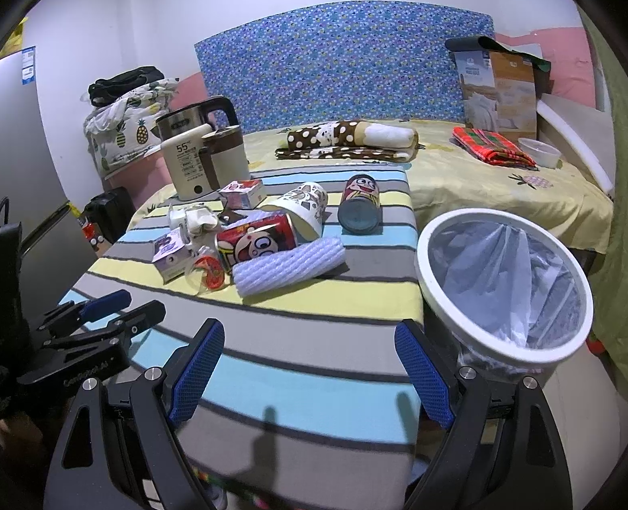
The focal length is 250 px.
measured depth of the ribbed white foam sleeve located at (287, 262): 23 centimeters
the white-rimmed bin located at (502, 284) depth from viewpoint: 29 centimeters
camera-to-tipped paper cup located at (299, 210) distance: 29 centimeters
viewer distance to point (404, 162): 70 centimeters
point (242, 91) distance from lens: 130 centimeters
